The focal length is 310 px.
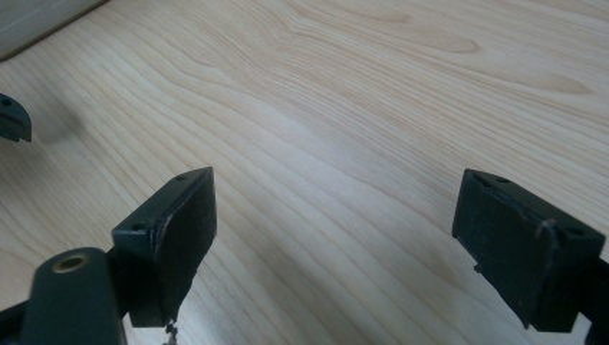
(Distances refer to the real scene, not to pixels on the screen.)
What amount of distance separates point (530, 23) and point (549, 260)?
0.156 m

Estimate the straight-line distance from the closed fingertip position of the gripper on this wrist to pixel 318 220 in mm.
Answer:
16

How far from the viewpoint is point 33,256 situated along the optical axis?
5.11 inches

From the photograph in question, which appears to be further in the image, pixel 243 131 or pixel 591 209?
pixel 243 131

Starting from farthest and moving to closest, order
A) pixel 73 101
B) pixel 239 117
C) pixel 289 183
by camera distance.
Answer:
pixel 73 101 > pixel 239 117 > pixel 289 183

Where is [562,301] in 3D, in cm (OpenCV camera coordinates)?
(5.4, 2.7, 6.5)

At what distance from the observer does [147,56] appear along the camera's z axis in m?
0.187

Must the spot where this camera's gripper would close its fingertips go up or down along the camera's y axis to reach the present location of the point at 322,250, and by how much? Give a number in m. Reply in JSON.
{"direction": "down", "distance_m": 0.023}

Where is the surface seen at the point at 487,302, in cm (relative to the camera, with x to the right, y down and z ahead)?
(6.0, 4.3, 10.1)

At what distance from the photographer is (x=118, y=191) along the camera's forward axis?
0.141 m

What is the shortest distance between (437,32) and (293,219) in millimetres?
130

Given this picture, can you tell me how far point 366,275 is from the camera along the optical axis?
0.361 feet

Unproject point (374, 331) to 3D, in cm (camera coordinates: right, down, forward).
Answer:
(2.3, 5.2, 10.1)

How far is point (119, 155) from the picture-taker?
15.1 cm

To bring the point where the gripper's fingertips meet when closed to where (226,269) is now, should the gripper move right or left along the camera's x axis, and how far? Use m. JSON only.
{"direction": "left", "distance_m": 0.038}

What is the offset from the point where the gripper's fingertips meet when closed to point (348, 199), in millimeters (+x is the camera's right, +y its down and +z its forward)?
(9, 4, 13)

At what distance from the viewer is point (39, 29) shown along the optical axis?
203 mm

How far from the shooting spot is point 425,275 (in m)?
0.108

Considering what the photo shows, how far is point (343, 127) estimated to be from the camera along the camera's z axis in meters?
0.144

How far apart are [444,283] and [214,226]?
0.079 m

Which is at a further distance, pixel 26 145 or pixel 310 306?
pixel 26 145

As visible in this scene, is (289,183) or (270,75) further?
(270,75)

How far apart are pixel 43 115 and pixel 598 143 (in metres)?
0.267

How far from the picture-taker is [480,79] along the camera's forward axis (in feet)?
0.488

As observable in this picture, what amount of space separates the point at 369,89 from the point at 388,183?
0.052 metres

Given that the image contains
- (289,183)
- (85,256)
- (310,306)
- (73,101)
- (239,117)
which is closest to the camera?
(85,256)

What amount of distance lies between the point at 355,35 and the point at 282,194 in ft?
0.343
